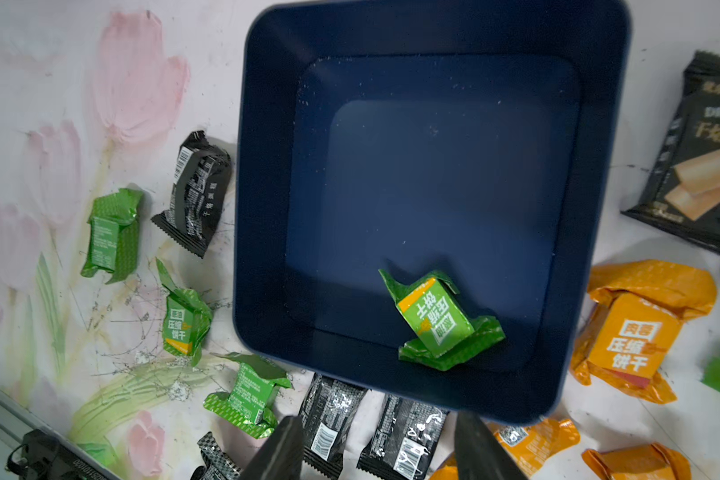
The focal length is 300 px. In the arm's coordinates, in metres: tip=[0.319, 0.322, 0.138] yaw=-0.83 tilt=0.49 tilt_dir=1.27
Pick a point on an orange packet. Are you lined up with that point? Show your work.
Orange packet: pixel (536, 442)
Spot straight below the gripper: (417, 340)
Offset right in the picture ≈ 0.069 m
Offset up in the picture ≈ -0.049 m
Picture right, in the arm's axes = (cos(yaw), sin(yaw)) = (cos(-0.83), sin(-0.83)) = (0.675, -0.738)
Picture up, in the arm's axes = (-sin(yaw), cos(yaw)) = (0.738, 0.675)
Move = offset right × picture right + offset up × picture up = 0.069 × (0.675, -0.738) + (-0.049) × (0.738, 0.675) = (0.010, -0.084) m
Goal = tip + move = (0.319, 0.322) + (0.010, -0.084) = (0.329, 0.238) m
Distance to move = √(0.010² + (-0.084)²) = 0.085 m
Lined up (within 0.02 m)? 0.085 ≥ 0.02, so no
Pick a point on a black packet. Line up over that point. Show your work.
Black packet: pixel (189, 221)
Spot straight below the gripper: (417, 340)
Offset right in the picture ≈ -0.179 m
Offset up in the picture ≈ 0.071 m
Picture right, in the arm's axes = (cos(yaw), sin(yaw)) = (cos(-0.83), sin(-0.83)) = (0.675, -0.738)
Picture up, in the arm's axes = (-sin(yaw), cos(yaw)) = (0.738, 0.675)
Move = offset right × picture right + offset up × picture up = -0.179 × (0.675, -0.738) + 0.071 × (0.738, 0.675) = (-0.068, 0.180) m
Goal = tip + move = (0.319, 0.322) + (-0.068, 0.180) = (0.251, 0.502) m
Distance to move = √((-0.068)² + 0.180²) = 0.192 m
Lined up already (within 0.02 m)? 0.192 ≥ 0.02, so no
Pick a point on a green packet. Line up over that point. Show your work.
Green packet: pixel (114, 219)
Spot straight below the gripper: (417, 340)
Offset right in the picture ≈ -0.274 m
Offset up in the picture ≈ 0.075 m
Picture right, in the arm's axes = (cos(yaw), sin(yaw)) = (cos(-0.83), sin(-0.83)) = (0.675, -0.738)
Picture up, in the arm's axes = (-sin(yaw), cos(yaw)) = (0.738, 0.675)
Move = offset right × picture right + offset up × picture up = -0.274 × (0.675, -0.738) + 0.075 × (0.738, 0.675) = (-0.130, 0.253) m
Goal = tip + move = (0.319, 0.322) + (-0.130, 0.253) = (0.189, 0.575) m
Distance to move = √((-0.130)² + 0.253²) = 0.284 m
Lined up already (within 0.02 m)? 0.284 ≥ 0.02, so no
